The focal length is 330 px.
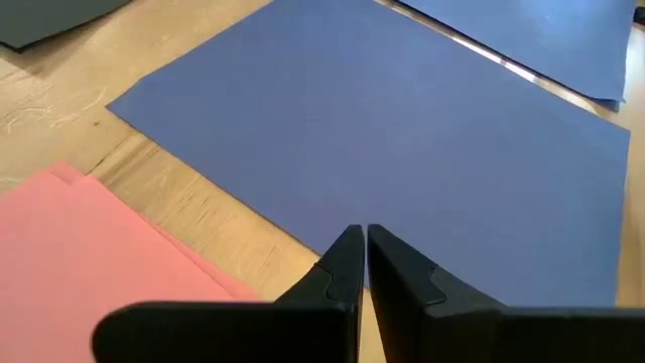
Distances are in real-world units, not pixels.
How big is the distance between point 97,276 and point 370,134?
170 mm

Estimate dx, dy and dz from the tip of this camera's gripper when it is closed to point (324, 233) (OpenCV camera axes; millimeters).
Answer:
(-11, 7, 68)

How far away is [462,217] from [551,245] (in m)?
0.057

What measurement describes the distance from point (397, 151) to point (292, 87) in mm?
86

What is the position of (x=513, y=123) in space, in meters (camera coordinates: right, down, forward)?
(0.143, -0.047, 0.247)

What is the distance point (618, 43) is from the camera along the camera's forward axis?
330 millimetres

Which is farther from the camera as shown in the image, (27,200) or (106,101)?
(106,101)

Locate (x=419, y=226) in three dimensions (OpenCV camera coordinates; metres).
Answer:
(0.055, 0.024, 0.189)

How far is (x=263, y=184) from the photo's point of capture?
0.187 m

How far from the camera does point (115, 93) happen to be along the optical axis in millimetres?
203

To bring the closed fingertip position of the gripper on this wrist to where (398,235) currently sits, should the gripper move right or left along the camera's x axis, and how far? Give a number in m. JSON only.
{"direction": "right", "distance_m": 0.031}

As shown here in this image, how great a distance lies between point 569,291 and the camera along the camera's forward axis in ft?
0.598

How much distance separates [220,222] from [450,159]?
5.96 inches

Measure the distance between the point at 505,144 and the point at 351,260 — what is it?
0.204 metres

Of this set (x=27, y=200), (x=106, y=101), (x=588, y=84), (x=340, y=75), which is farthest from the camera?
(x=588, y=84)

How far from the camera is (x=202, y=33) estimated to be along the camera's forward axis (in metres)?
0.243

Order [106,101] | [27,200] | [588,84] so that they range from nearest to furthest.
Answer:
[27,200], [106,101], [588,84]

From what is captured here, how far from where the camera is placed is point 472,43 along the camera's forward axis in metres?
0.293

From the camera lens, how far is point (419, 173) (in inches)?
8.19

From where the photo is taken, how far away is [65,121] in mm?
187

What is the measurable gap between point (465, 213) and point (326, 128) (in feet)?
0.334

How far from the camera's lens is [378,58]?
26.0 cm

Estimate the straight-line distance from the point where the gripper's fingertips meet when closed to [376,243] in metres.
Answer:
0.021

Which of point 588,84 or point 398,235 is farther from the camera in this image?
point 588,84

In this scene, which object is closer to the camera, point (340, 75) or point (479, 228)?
point (479, 228)

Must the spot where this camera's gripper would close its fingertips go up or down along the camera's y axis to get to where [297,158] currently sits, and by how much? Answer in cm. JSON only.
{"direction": "up", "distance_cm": 3.5}

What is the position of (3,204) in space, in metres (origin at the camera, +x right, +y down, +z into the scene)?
(-0.158, 0.009, 0.158)
